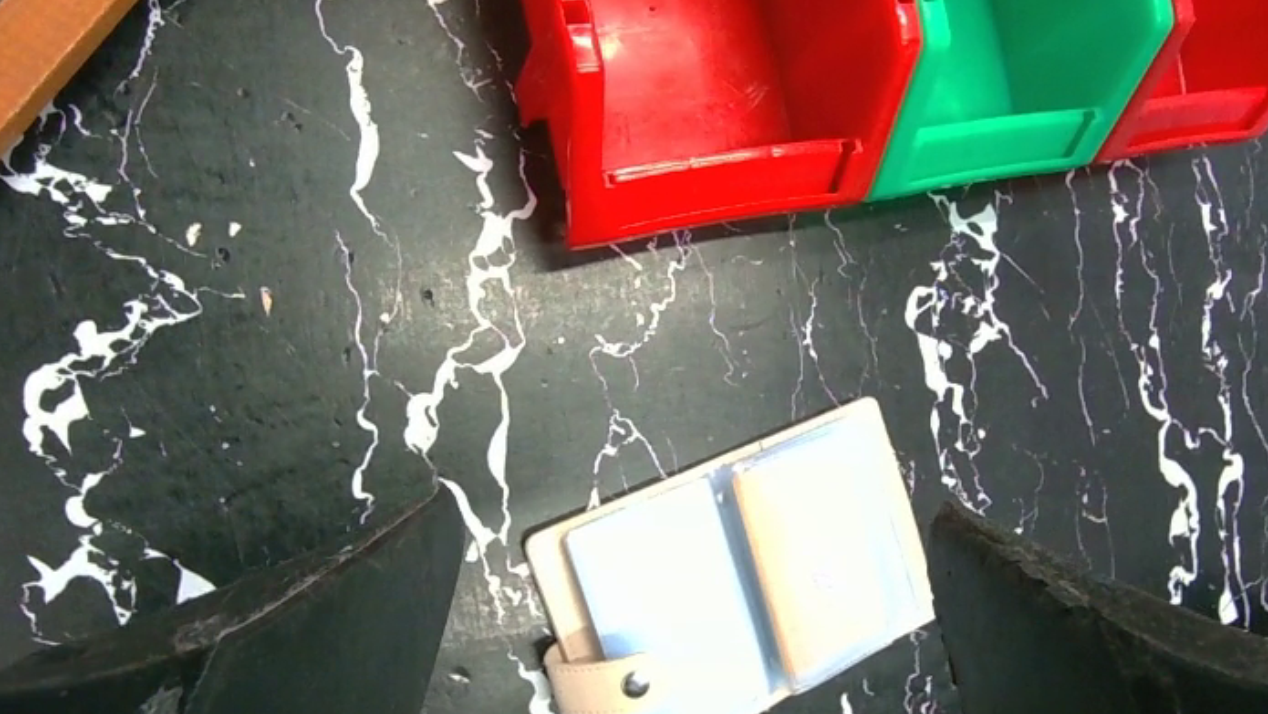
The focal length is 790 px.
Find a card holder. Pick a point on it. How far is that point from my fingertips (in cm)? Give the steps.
Where the fingertips would meet: at (688, 511), depth ≈ 14.9 cm
Card holder: at (728, 583), depth ≈ 30.8 cm
Forward = object depth - fingertip depth = 30.8 - 14.9 = 15.9 cm
Right of the fingertips ≈ 1.3 cm
Down from the fingertips ≈ 4.7 cm
Total distance = √(forward² + right² + down²) = √(15.9² + 1.3² + 4.7²) = 16.6 cm
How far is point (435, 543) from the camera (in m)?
0.136
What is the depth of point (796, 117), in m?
0.320
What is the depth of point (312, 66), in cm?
26.3
